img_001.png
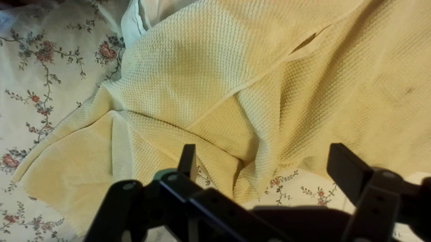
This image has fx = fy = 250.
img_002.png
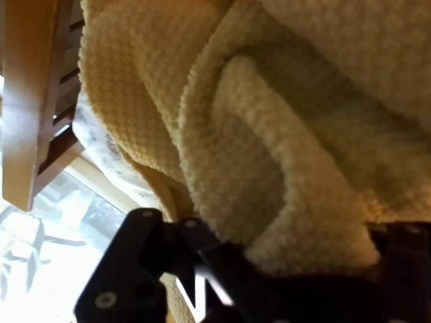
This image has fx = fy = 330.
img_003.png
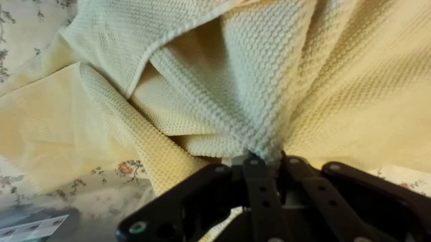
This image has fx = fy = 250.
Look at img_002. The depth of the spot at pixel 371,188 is 4 inches.
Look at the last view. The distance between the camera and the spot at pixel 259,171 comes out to 5 inches.
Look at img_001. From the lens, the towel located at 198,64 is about 13 inches away.
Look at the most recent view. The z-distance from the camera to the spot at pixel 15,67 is 19 inches.
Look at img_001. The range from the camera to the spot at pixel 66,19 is 19 inches.
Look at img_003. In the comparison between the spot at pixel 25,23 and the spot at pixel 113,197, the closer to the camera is the spot at pixel 25,23.
